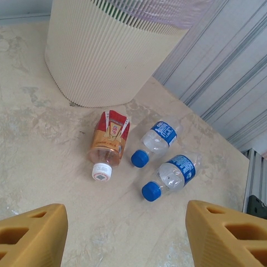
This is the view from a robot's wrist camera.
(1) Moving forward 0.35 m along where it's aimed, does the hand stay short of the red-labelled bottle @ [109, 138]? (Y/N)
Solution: N.
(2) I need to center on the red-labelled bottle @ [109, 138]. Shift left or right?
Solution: left
